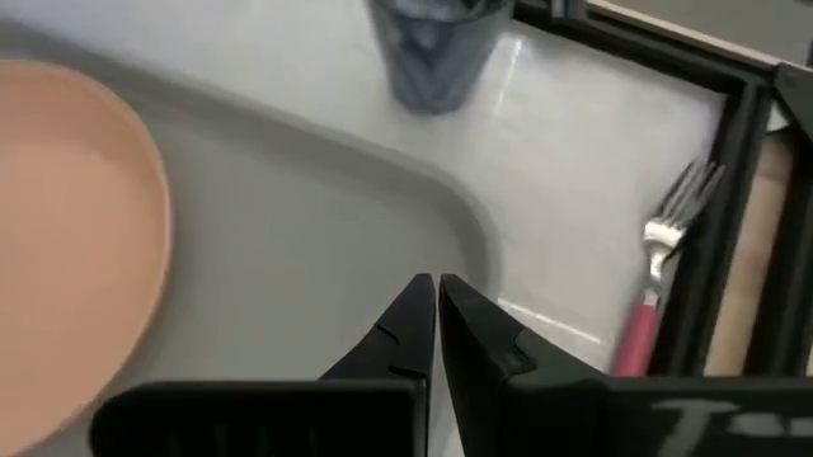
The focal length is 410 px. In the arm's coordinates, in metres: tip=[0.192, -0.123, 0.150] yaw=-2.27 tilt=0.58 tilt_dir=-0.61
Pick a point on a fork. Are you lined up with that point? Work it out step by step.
Fork: at (654, 279)
Spot straight below the gripper: (436, 310)
Offset right in the image ≈ 0.138 m
Offset up in the image ≈ 0.019 m
Image right, in the arm's axes = (cos(yaw), sin(yaw)) = (cos(-2.27), sin(-2.27)) = (-0.644, -0.765)
Image up, in the arm's axes = (-sin(yaw), cos(yaw)) = (0.765, -0.644)
Move = offset right · image right + offset up · image up = 0.138 · (-0.644, -0.765) + 0.019 · (0.765, -0.644) = (-0.074, -0.118) m
Target = tip + move = (0.192, -0.123) + (-0.074, -0.118) = (0.118, -0.241) m
Distance to move = √((-0.074)² + (-0.118)²) = 0.139 m
Lined up (within 0.02 m)? 0.139 ≥ 0.02, so no
